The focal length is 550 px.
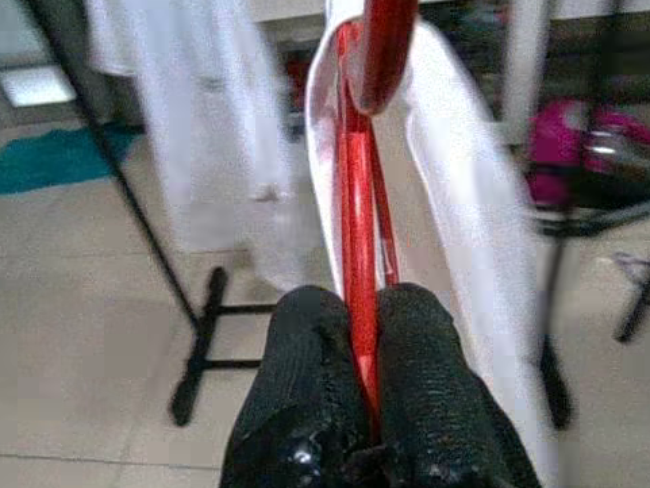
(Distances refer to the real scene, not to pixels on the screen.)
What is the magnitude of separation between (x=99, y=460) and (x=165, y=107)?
63.7 cm

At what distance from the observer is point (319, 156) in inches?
5.80

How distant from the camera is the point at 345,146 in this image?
0.094 metres

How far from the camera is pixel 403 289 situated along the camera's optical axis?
3.47 inches

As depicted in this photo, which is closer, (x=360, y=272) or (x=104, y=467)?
(x=360, y=272)

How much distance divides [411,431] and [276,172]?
0.597 meters

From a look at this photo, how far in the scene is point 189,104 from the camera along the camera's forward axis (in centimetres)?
70.9

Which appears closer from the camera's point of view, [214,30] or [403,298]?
[403,298]

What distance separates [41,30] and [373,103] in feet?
2.552

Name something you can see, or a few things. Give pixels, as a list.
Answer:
- red hanger [364, 175]

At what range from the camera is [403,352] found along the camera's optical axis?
72 mm

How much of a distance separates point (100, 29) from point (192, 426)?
26.30 inches

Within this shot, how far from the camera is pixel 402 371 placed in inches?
2.72

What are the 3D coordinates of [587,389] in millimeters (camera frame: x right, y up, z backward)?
(443, -247, -915)

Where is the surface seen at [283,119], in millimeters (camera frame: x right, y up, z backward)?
(-48, 143, -636)

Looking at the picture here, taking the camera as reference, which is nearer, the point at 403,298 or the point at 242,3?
the point at 403,298

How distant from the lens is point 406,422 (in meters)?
0.062

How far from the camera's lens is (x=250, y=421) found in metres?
0.066
